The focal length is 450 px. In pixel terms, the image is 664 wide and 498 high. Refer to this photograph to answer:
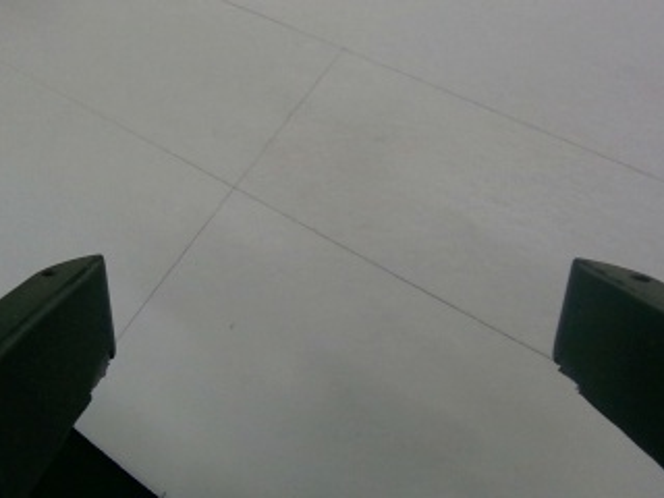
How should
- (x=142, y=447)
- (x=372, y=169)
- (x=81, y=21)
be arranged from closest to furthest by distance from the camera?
(x=142, y=447) → (x=372, y=169) → (x=81, y=21)

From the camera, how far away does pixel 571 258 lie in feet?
0.607

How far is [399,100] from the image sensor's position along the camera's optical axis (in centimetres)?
21.3

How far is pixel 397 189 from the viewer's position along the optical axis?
0.195 m

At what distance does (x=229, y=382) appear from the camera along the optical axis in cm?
16.1

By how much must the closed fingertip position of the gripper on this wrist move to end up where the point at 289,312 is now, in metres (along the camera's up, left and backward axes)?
(-0.018, 0.015, -0.059)

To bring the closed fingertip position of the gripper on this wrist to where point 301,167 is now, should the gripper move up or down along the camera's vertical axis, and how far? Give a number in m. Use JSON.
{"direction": "up", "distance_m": 0.042}

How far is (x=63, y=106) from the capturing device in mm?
207

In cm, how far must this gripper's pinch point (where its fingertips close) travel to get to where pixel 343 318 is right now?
6.3

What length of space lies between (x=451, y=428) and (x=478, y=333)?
3.6 centimetres

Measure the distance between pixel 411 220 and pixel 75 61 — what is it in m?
0.186

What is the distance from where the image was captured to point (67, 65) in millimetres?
217

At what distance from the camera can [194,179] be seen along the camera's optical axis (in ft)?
0.634

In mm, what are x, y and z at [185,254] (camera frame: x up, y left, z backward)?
(-2, 60, -180)

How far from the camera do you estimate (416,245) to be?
0.185m

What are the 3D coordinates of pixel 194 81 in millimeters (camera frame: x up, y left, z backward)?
(82, 68, -215)

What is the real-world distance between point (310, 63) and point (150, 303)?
0.137 m

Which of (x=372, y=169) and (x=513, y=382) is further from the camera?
(x=372, y=169)

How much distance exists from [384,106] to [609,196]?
0.331 ft

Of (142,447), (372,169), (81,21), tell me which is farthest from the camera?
(81,21)

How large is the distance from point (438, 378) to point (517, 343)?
0.106 ft

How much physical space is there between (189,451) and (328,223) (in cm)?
10.0

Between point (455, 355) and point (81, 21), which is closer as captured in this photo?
point (455, 355)

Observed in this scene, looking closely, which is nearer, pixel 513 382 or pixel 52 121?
pixel 513 382

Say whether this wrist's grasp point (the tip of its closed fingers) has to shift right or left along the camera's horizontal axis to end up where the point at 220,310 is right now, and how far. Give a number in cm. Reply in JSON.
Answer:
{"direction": "left", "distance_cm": 4.1}

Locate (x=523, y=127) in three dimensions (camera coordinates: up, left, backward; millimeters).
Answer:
(54, -85, -209)

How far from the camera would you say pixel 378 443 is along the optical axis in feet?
0.511
